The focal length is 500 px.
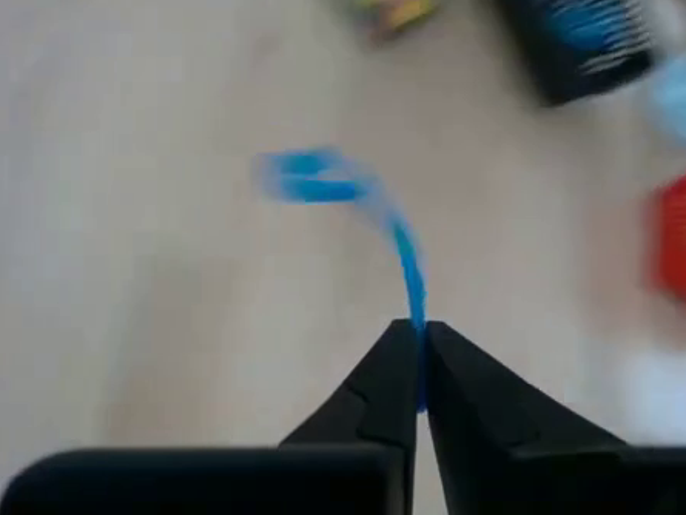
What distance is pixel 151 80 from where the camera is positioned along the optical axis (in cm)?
23.9

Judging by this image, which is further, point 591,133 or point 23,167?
point 591,133

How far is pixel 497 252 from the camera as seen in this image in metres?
0.313

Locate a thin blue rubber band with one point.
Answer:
(407, 269)

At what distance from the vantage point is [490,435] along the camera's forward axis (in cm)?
6.3

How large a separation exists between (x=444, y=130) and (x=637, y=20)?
19.2 cm

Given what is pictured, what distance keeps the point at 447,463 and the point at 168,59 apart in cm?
22.9

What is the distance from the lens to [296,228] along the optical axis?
0.834ft

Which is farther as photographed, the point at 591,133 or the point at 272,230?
the point at 591,133

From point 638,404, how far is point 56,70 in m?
0.399

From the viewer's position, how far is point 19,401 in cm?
18.9

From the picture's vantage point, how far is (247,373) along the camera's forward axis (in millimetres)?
227

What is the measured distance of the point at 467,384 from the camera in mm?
75

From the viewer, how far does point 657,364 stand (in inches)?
14.22

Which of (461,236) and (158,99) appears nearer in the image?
(158,99)

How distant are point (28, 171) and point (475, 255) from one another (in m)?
0.230

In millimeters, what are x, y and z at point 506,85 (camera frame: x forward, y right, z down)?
(353, 118, -124)

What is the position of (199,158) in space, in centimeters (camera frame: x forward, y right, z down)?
(24.0, -6.7, -4.7)
